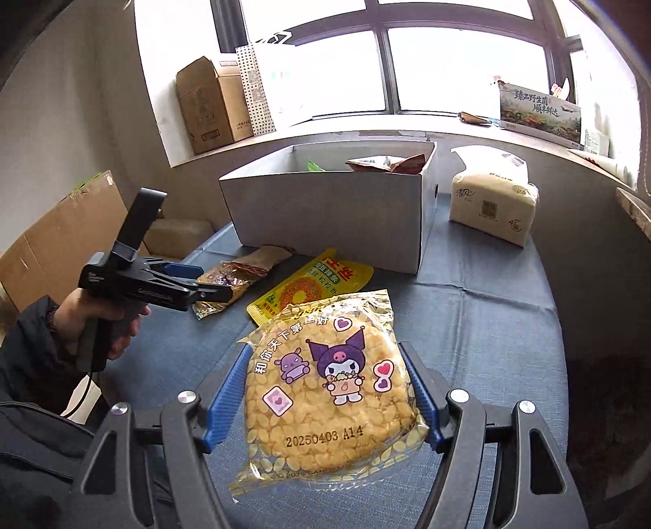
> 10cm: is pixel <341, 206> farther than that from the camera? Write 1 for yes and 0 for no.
1
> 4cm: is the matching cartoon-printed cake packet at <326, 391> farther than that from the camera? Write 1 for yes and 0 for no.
1
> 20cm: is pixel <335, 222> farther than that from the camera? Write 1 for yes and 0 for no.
1
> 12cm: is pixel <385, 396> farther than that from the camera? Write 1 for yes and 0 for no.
0
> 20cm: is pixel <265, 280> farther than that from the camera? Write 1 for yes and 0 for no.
1
